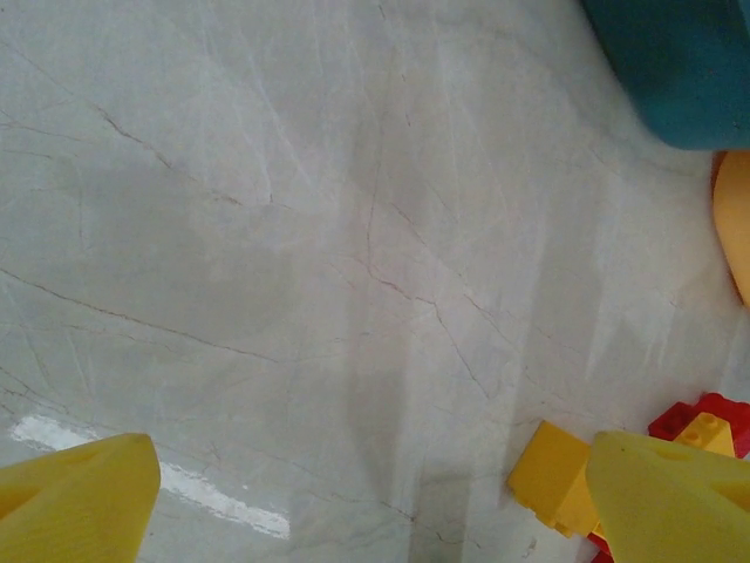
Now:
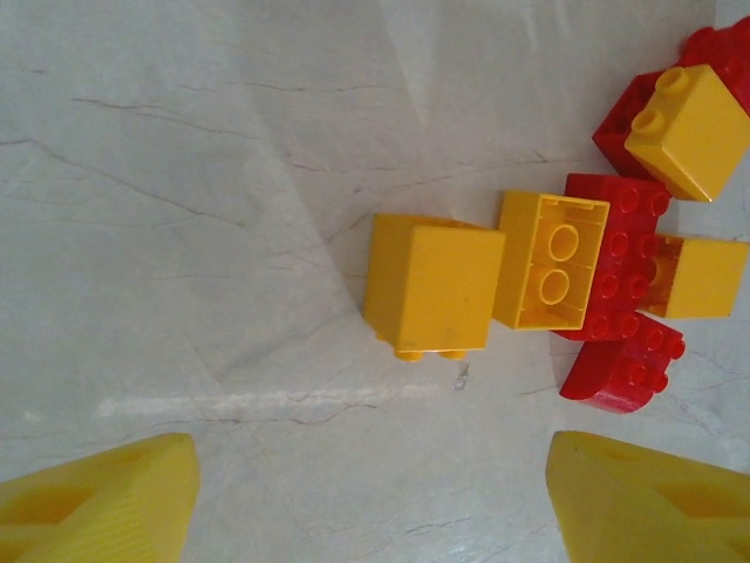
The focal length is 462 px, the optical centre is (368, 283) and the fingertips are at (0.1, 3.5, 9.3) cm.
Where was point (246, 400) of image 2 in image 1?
[425, 507]
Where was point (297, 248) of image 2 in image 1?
[501, 421]
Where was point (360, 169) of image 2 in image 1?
[550, 391]
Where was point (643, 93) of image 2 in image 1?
[683, 415]
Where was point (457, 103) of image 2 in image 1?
[603, 377]
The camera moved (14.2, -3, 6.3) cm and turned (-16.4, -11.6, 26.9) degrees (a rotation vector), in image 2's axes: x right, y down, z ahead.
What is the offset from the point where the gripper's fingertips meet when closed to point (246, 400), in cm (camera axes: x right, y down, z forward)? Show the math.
Match in image 1: (425, 507)
Lens distortion: small
With the camera's turn undone = (425, 507) rotated by (16.4, 11.6, -26.9) degrees = (578, 304)
Disparity in x = 578 − 246 = 332 px
Pixels from centre = 578 − 368 = 210 px
Depth = (focal length × move right − pixels from centre × move ahead) ÷ disparity = (462 × 14.2 − 210 × 6.3) ÷ 332 = (6560.4 − 1323) ÷ 332 = 5237.4 ÷ 332 = 15.8 cm
Right of the camera = (x − centre x) × depth ÷ focal length = (246 − 368) × 15.8 ÷ 462 = -4.2 cm
Down from the camera = (y − centre y) × depth ÷ focal length = (400 − 283) × 15.8 ÷ 462 = 4.0 cm
Offset = (right, down, depth) − fingertips = (-4.2, 4.0, 15.8) − (0.1, 3.5, 9.3) = (-4.3, 0.5, 6.5) cm
Between the fingers? no
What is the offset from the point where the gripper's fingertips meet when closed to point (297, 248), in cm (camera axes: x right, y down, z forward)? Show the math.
Match in image 1: (501, 421)
Lens distortion: small
With the camera's turn undone = (501, 421) rotated by (16.4, 11.6, -26.9) degrees = (624, 193)
Disparity in x = 624 − 297 = 327 px
Pixels from centre = 624 − 368 = 256 px
Depth = (focal length × move right − pixels from centre × move ahead) ÷ disparity = (462 × 14.2 − 256 × 6.3) ÷ 327 = (6560.4 − 1612.8) ÷ 327 = 4947.6 ÷ 327 = 15.1 cm
Right of the camera = (x − centre x) × depth ÷ focal length = (297 − 368) × 15.1 ÷ 462 = -2.3 cm
Down from the camera = (y − centre y) × depth ÷ focal length = (248 − 283) × 15.1 ÷ 462 = -1.1 cm
Offset = (right, down, depth) − fingertips = (-2.3, -1.1, 15.1) − (0.1, 3.5, 9.3) = (-2.4, -4.6, 5.8) cm
Between the fingers? no
